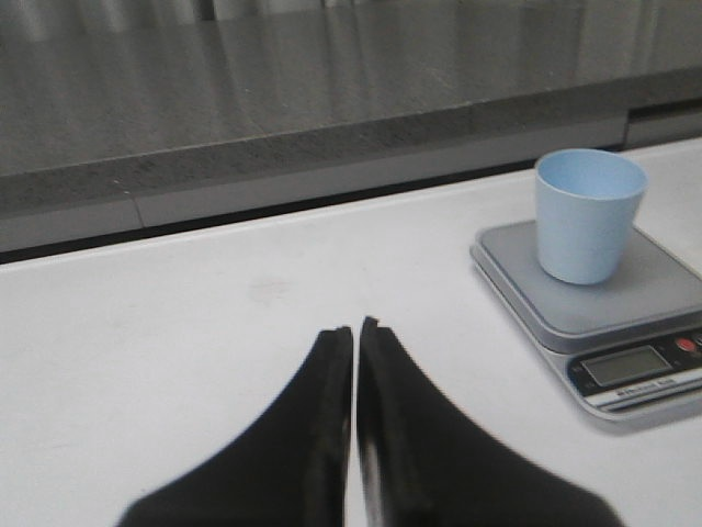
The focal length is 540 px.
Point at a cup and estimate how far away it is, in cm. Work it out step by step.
Pixel: (572, 222)
Edges: (591, 149), (591, 283)
Size in pixels = 283 - 149 = 134 px
Actual size ≈ 10.2 cm
Depth = focal length · actual size / size in pixels = 540 · 10.2 / 134 = 41.1 cm
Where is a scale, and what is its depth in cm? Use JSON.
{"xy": [620, 339], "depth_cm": 38.4}
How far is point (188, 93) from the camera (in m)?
0.686
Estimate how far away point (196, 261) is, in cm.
54.3
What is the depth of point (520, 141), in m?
0.646
